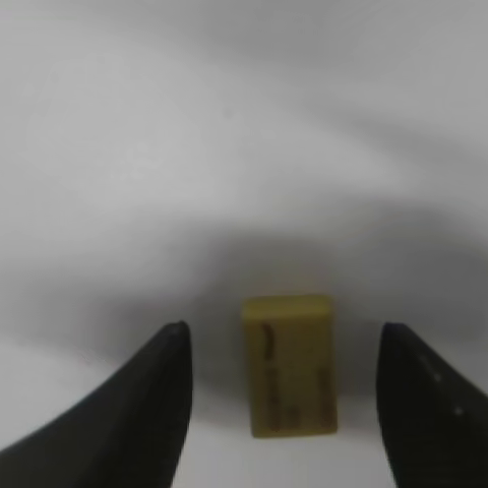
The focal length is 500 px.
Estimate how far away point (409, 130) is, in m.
0.115
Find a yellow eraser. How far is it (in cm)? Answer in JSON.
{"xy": [289, 366], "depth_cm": 11.7}
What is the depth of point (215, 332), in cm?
12.5
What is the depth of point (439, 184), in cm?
11.7
